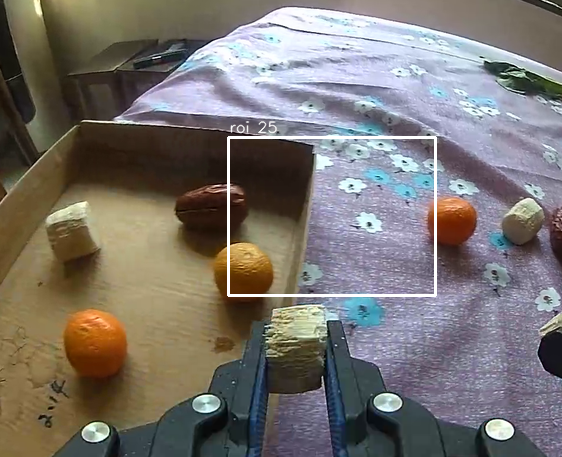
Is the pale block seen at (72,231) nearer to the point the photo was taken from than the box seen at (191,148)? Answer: Yes.
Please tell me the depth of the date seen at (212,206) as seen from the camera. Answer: 23 cm.
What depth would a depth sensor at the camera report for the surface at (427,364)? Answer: 18 cm.
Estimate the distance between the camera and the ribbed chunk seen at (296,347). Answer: 10 cm.
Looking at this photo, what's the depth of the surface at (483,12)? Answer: 100 cm.
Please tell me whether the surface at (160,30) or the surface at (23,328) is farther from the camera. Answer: The surface at (160,30).
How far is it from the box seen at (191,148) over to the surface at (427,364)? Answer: 22 cm.
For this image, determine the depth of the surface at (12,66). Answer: 124 cm.
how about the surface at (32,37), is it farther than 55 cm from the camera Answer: Yes.
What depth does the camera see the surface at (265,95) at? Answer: 39 cm.
